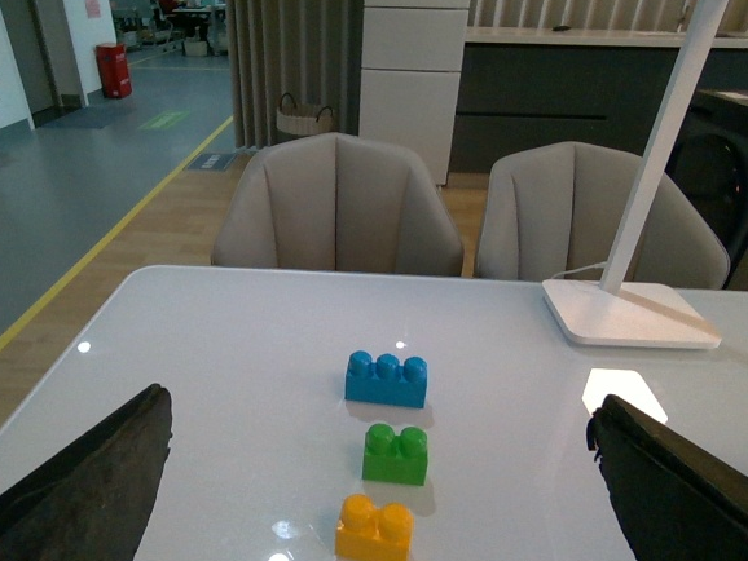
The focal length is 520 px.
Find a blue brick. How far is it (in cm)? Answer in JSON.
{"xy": [381, 381], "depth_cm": 59.9}
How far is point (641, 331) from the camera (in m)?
0.74
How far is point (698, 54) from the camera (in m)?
0.63
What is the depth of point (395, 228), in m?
1.00
